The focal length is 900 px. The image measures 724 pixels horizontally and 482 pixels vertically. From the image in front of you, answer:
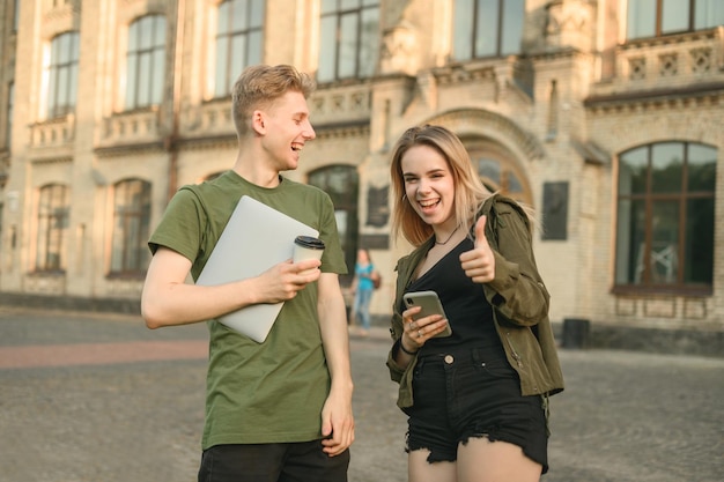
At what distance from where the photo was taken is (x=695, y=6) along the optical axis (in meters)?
17.2

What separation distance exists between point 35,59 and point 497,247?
30.8 meters

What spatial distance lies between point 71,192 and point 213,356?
27877 millimetres

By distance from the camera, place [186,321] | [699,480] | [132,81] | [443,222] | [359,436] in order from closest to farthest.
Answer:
[186,321]
[443,222]
[699,480]
[359,436]
[132,81]

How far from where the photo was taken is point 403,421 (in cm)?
858

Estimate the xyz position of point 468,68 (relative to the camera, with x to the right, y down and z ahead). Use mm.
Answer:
(2273, -3662, 19094)

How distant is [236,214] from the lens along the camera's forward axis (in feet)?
9.32

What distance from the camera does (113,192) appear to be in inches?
1104

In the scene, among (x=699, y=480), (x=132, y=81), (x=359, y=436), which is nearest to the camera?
(x=699, y=480)

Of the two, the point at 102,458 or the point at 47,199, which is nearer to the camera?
the point at 102,458

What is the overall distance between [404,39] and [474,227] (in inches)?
702

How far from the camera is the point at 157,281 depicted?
2.73 m

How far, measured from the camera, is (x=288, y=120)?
296 cm

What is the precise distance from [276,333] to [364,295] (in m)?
16.1

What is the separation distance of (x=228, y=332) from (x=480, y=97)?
1678cm

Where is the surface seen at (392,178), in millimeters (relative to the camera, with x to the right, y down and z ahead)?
(113, -230, 3312)

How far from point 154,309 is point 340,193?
1991cm

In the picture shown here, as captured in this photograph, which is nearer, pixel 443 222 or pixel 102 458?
pixel 443 222

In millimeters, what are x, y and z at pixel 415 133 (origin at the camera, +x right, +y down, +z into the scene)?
(188, -375, 3137)

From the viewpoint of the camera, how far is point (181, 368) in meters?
12.4

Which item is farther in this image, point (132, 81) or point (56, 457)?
point (132, 81)

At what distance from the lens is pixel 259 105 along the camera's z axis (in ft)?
9.61

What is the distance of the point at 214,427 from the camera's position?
2791mm
